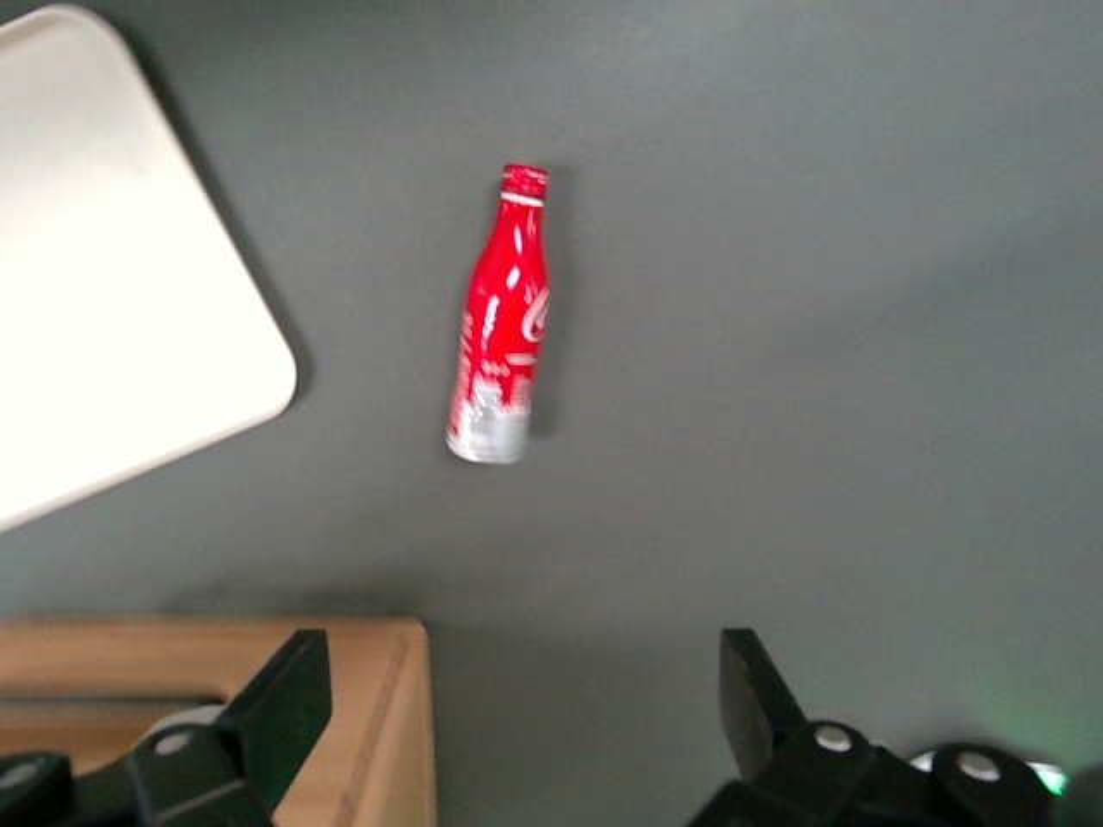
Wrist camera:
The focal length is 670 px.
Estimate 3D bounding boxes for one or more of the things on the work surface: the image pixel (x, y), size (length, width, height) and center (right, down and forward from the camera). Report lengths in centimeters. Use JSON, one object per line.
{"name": "red coca-cola bottle", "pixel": [504, 319], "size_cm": [18.7, 5.1, 3.9], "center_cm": [-3.0, -6.3, 43.4]}

